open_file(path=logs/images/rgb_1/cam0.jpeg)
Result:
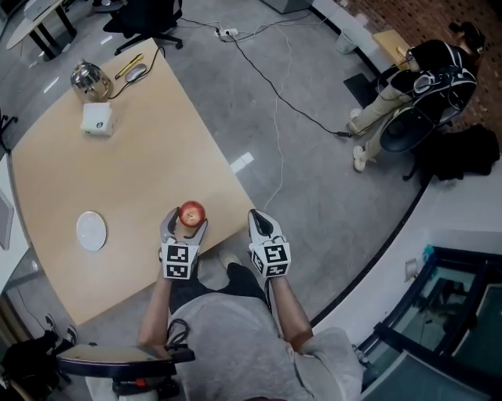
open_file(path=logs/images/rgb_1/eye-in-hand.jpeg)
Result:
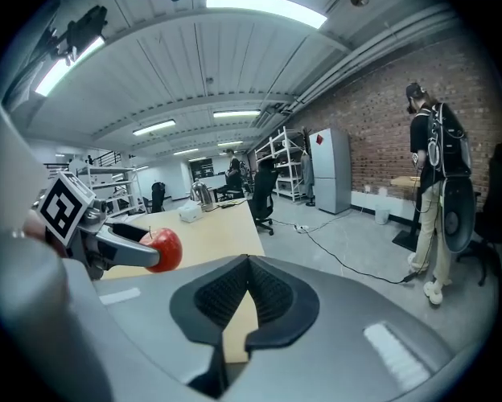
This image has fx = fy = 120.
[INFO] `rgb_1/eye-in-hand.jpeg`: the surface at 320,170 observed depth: 2.0 metres
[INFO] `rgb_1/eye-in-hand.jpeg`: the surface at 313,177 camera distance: 2.4 metres
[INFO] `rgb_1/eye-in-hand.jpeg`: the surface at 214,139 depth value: 4.5 metres
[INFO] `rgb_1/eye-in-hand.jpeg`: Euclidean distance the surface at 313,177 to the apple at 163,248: 2.7 metres
